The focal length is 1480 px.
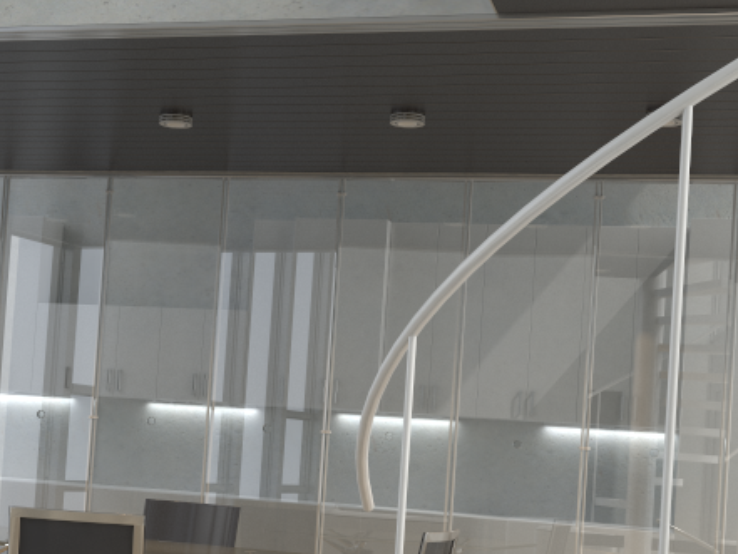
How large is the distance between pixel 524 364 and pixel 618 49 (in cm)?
257

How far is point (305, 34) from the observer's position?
5.36 meters

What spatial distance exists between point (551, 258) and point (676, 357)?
5.05 metres

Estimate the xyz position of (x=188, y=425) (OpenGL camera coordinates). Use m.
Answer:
(-0.98, -0.81, -8.00)

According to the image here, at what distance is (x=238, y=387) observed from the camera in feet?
26.1

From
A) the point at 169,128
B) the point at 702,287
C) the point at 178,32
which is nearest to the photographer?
the point at 178,32

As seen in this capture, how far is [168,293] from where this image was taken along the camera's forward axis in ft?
26.6

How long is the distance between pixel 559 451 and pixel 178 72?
9.38 feet

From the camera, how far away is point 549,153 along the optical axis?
23.5 feet

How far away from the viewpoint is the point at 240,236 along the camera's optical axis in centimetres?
808

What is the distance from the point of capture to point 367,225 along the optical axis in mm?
7893

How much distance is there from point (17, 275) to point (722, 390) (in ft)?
12.7

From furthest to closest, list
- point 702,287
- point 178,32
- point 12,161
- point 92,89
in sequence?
point 12,161 > point 702,287 > point 92,89 > point 178,32

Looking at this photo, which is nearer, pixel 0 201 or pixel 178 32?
pixel 178 32

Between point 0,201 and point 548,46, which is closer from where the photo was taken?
point 548,46

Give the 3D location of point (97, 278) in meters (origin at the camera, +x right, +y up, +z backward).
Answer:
(-1.51, -0.01, -8.18)

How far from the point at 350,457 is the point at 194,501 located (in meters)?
0.91

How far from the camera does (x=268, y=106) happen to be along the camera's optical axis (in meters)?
6.48

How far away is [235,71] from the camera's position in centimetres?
591

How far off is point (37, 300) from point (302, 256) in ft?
5.15

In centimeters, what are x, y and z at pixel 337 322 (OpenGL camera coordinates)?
(-17, -24, -785)

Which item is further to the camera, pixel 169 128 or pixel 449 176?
pixel 449 176

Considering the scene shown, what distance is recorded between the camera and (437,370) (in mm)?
7747
